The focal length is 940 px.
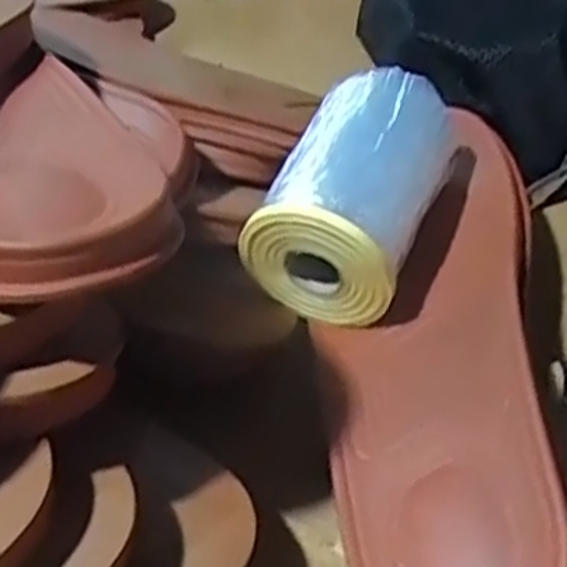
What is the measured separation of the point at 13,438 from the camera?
27.9 cm

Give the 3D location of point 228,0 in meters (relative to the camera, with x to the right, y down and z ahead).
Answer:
(-0.044, -0.224, 0.732)

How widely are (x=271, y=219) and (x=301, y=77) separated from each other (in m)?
0.35

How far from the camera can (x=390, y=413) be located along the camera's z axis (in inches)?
14.55

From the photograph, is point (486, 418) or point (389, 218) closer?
point (486, 418)

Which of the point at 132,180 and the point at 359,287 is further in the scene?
the point at 359,287

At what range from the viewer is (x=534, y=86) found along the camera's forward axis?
0.46m

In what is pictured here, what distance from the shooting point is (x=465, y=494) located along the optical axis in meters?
0.34

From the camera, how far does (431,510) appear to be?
0.34 m

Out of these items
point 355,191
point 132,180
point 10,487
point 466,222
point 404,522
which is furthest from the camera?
point 466,222

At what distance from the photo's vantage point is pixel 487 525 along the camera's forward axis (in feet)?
1.07

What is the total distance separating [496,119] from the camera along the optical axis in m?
0.48

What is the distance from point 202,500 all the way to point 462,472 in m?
0.09

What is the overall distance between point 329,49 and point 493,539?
453 mm

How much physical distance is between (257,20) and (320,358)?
40.2 centimetres

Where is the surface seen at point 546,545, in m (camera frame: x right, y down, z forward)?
(0.085, 0.085, 0.311)

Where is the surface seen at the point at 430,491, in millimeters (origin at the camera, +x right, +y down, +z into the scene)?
(53, 75, 343)

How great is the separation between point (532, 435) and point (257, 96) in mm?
264

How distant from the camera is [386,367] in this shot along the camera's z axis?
0.39 m

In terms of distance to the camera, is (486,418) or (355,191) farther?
(355,191)

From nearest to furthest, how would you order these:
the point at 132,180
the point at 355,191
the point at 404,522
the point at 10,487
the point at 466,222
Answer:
the point at 10,487
the point at 132,180
the point at 404,522
the point at 355,191
the point at 466,222

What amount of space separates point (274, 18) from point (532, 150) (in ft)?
1.00

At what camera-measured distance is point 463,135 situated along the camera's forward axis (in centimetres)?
46.5
